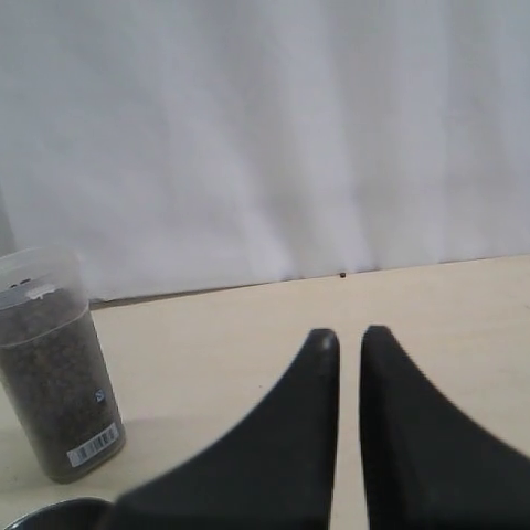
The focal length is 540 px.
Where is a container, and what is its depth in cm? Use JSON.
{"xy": [54, 366], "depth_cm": 39.6}
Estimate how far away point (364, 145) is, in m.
0.67
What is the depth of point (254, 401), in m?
0.50
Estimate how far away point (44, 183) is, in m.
0.66
